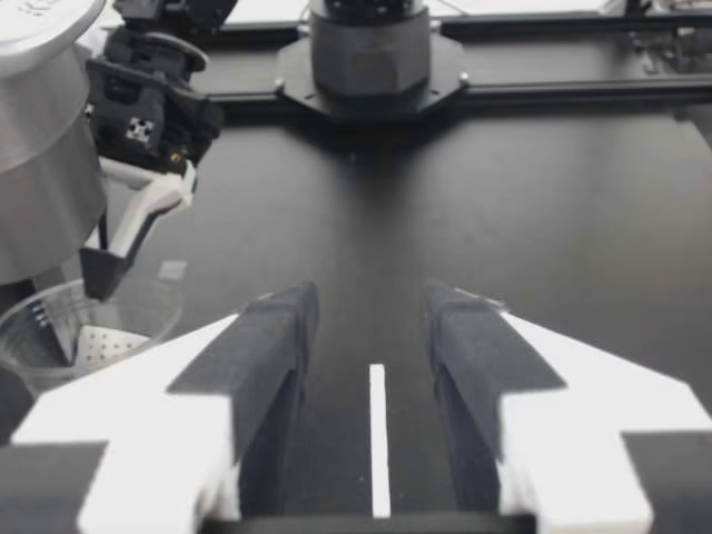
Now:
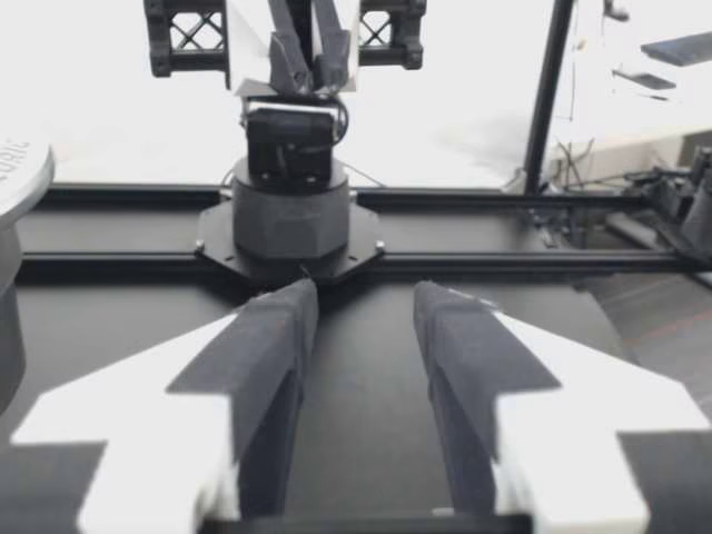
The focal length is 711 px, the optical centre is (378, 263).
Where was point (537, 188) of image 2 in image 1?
[640, 8]
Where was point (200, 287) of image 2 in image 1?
[285, 128]
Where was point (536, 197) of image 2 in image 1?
[637, 18]
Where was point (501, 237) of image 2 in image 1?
[597, 64]
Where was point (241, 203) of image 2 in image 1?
[318, 37]
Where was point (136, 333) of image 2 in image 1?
[221, 174]
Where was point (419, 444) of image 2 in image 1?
[502, 278]
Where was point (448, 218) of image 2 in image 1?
[539, 46]
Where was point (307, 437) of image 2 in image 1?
[390, 272]
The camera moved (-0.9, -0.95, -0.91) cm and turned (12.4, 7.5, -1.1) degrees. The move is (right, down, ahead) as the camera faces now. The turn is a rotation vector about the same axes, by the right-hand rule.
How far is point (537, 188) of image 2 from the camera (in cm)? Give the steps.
Match in image 1: (640, 8)
Lens distortion: small
With the camera's turn undone = (640, 8) rotated by (-12.4, -7.5, 1.1) degrees = (531, 182)
Disparity in x = 531 − 537 = -6 px, too small to triangulate
Depth ≈ 92.5 cm
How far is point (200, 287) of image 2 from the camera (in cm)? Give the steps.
Match in image 1: (285, 128)
Lens distortion: small
With the camera's turn undone = (285, 128) rotated by (-12.4, -7.5, 1.1) degrees = (192, 280)
Disparity in x = 192 − 200 = -8 px, too small to triangulate
Depth ≈ 69.8 cm
